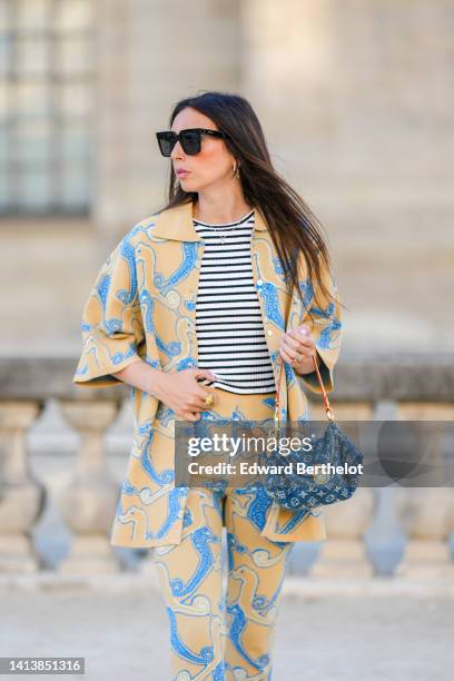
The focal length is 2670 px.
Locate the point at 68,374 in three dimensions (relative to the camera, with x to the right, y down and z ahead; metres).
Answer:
(-0.57, 0.12, 9.67)

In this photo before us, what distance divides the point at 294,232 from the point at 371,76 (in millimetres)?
17990

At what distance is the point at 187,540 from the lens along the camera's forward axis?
5994mm

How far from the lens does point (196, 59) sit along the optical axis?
2731cm

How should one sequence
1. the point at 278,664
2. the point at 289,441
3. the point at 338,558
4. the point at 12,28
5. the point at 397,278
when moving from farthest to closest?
the point at 12,28 → the point at 397,278 → the point at 338,558 → the point at 278,664 → the point at 289,441

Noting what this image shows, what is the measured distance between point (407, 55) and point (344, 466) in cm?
1844

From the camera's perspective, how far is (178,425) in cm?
606

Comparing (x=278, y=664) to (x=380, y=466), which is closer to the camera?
(x=380, y=466)

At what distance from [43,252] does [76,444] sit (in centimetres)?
1187

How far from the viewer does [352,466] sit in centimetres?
591

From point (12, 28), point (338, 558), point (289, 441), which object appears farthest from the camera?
point (12, 28)

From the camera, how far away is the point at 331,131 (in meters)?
24.5

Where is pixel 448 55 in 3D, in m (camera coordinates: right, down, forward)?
(2.00, -2.57, 24.07)

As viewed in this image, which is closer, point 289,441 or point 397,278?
point 289,441

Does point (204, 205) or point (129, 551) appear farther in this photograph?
point (129, 551)

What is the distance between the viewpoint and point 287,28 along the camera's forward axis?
24780 mm

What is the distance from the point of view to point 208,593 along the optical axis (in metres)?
5.97

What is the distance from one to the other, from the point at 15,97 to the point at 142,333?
23872 millimetres

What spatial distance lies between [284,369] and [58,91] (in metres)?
24.0

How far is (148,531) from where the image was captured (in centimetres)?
608

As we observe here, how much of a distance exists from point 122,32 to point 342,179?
13.4 ft

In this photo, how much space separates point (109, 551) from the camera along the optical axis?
10009mm

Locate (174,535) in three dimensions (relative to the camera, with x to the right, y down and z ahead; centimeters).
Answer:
(-12, 44, 597)
